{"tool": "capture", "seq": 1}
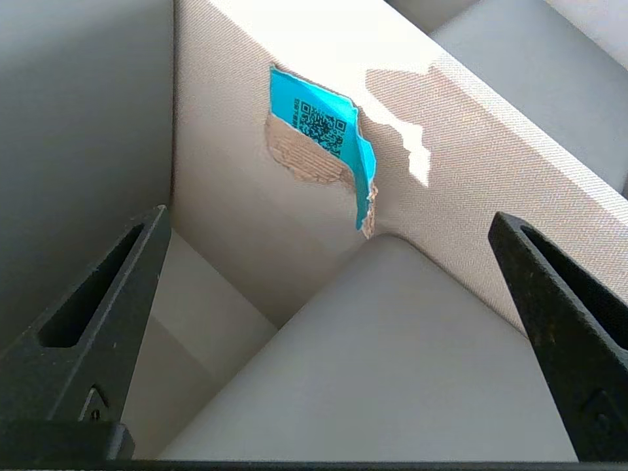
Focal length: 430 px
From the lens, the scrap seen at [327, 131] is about 30 centimeters away.
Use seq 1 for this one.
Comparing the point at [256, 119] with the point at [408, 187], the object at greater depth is the point at [256, 119].
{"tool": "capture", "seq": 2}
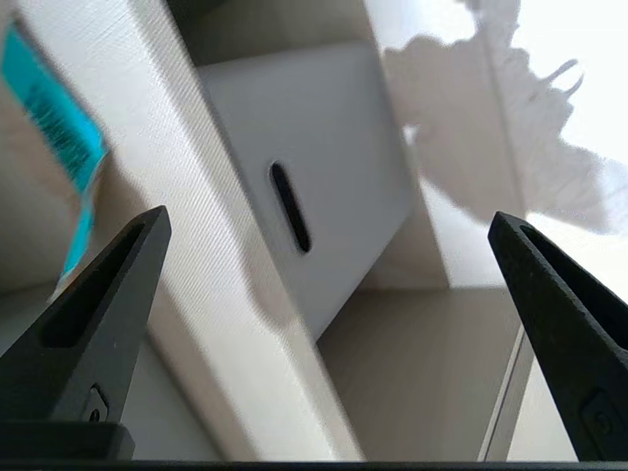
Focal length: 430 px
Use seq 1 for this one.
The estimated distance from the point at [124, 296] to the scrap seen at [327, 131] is 23 centimeters.
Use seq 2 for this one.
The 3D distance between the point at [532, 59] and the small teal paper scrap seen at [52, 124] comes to 48 centimeters.
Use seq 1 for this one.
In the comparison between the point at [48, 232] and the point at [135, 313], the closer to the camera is the point at [135, 313].
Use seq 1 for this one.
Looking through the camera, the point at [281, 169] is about 36 centimeters away.
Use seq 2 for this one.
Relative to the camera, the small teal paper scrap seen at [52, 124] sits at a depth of 21 centimeters.
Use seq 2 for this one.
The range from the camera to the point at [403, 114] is 53 centimeters.
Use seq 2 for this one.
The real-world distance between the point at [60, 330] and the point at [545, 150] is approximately 54 centimeters.
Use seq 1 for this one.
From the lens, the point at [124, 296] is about 9 centimeters away.
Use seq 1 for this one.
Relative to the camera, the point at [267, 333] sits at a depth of 57 centimeters.
